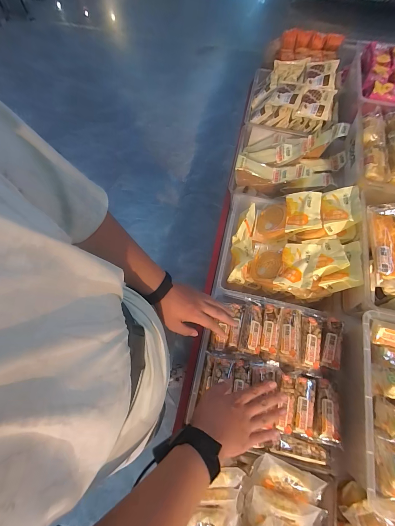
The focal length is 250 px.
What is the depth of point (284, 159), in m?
0.702
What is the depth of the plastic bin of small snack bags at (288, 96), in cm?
84.9
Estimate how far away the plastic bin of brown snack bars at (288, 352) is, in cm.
52.5
